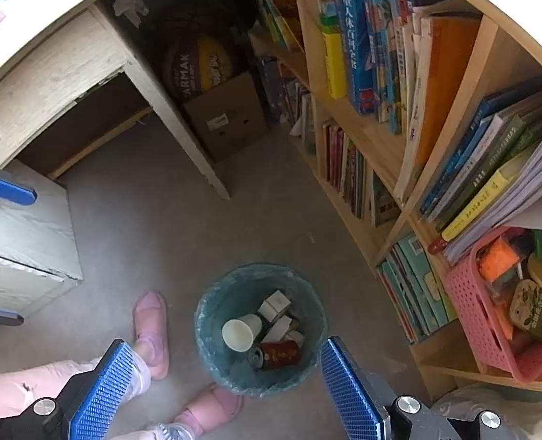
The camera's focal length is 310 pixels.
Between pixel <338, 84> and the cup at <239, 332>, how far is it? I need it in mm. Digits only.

538

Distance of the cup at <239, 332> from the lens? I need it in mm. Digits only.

638

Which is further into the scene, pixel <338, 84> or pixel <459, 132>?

pixel <338, 84>

